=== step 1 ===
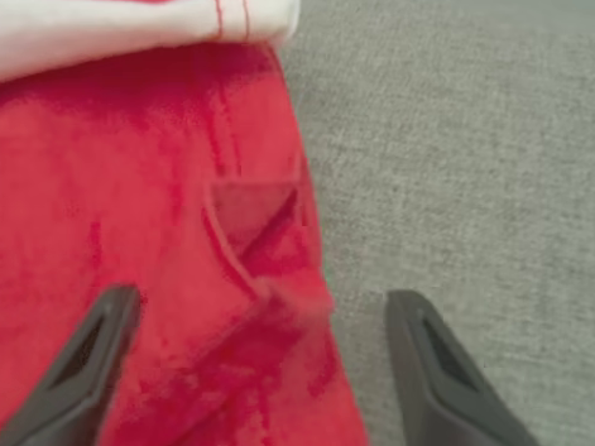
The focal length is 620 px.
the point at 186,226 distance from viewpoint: 10.5 cm
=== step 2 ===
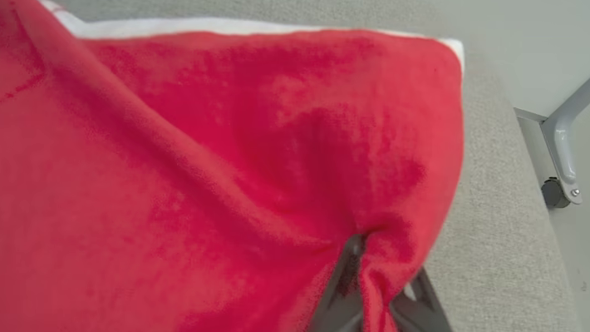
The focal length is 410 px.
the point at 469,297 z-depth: 18.3 cm
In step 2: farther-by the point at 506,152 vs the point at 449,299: 8.1 cm
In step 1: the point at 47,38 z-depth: 11.5 cm
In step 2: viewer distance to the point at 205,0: 24.3 cm
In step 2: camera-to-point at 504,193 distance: 23.6 cm
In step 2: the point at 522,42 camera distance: 66.2 cm
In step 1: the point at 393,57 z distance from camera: 15.6 cm
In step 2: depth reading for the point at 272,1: 26.6 cm
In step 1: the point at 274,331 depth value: 8.9 cm
